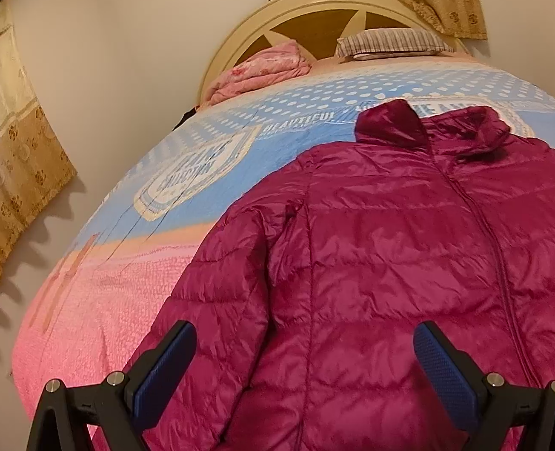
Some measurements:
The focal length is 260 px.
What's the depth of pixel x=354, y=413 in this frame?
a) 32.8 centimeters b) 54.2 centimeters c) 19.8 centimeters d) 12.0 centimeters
d
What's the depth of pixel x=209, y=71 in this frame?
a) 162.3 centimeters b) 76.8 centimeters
a
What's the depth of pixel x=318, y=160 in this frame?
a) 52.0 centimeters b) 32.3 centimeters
b
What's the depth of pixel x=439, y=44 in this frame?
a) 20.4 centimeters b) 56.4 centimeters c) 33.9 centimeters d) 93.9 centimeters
d
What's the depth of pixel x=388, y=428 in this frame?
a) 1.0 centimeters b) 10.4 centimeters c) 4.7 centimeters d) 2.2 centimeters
b
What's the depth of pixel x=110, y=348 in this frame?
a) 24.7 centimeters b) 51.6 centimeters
a
